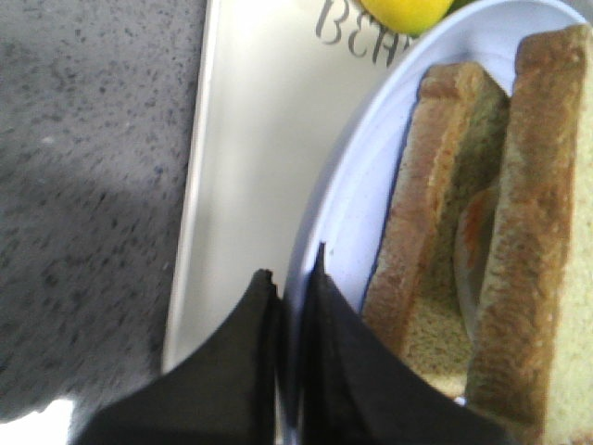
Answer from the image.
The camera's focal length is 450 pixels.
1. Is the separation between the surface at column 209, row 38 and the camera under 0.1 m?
Nope.
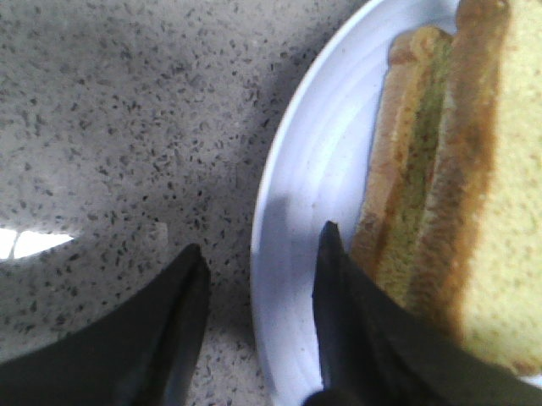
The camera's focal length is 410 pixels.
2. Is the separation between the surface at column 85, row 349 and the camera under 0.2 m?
Yep.
